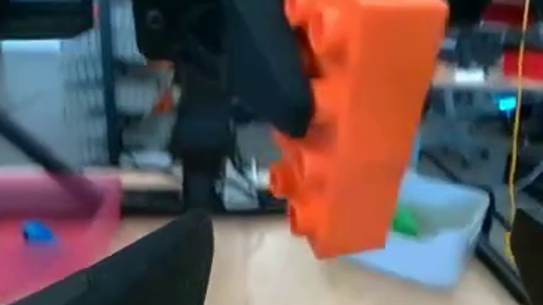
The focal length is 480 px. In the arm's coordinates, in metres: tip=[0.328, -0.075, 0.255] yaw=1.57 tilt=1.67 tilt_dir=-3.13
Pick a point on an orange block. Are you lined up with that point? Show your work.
Orange block: at (368, 18)
Spot straight below the gripper: (362, 226)
Offset right in the picture ≈ -0.003 m
Offset up in the picture ≈ -0.006 m (measured in the arm's xy plane; from this camera angle, the point appears above the landing spot)
Picture right, in the arm's axes = (cos(yaw), sin(yaw)) = (cos(1.57), sin(1.57)) = (0.001, 1.000)
Picture up, in the arm's axes = (-sin(yaw), cos(yaw)) = (-1.000, 0.001)
Move = offset right · picture right + offset up · picture up = -0.003 · (0.001, 1.000) + (-0.006) · (-1.000, 0.001) = (0.006, -0.003) m
Target = tip + move = (0.328, -0.075) + (0.006, -0.003) = (0.334, -0.078) m
Length of the move = √(0.006² + (-0.003)²) = 0.007 m
Lined up (within 0.02 m)? 0.007 < 0.02, so yes
